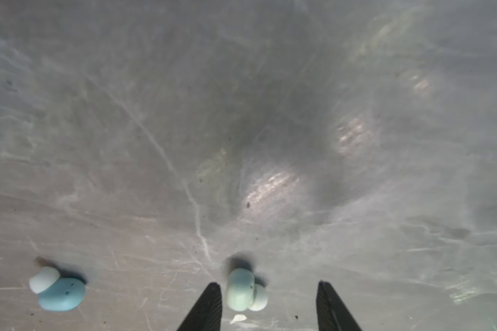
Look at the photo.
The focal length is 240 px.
Q1. If you stood facing the lens, would the green bud @ (240, 290) be on your right compared to the blue bud @ (61, 292)?
A1. No.

Q2. If someone at the camera is told to take the rightmost of the two, which do they pick, the green bud @ (240, 290) or the blue bud @ (61, 292)?
A2. The green bud.

